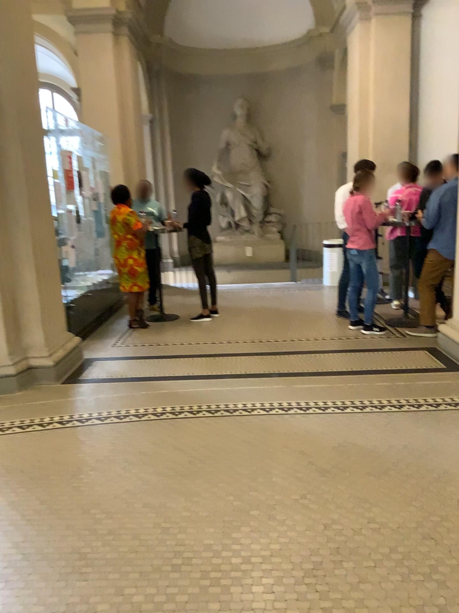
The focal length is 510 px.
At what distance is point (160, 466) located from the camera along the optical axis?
2.75 meters

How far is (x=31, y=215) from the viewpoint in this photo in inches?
160

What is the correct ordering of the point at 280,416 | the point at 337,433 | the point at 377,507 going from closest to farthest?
the point at 377,507 < the point at 337,433 < the point at 280,416

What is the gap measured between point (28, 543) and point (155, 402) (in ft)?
5.11

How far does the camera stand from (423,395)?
11.6 ft

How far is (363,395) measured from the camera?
11.9 ft

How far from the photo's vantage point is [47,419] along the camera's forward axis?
343 centimetres

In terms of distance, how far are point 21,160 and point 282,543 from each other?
131 inches

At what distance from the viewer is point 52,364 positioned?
166 inches

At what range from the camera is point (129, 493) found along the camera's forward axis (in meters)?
2.51

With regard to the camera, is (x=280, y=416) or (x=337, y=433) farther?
(x=280, y=416)

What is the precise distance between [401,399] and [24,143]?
3384 millimetres

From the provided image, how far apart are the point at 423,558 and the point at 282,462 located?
0.91 metres

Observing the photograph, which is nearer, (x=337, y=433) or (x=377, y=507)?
(x=377, y=507)

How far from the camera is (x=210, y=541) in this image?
2.14 metres

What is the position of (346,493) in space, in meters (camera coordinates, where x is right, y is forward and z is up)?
(0.56, 2.44, -0.90)

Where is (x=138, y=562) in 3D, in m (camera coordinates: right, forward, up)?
(-0.37, 2.03, -1.03)

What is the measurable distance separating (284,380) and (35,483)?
1992mm

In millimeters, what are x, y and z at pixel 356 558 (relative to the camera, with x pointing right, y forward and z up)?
(496, 2006, -997)

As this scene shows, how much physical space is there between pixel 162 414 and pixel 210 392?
0.47 meters

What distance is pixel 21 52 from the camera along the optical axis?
12.5 feet

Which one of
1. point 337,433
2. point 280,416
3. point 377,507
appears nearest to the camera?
point 377,507
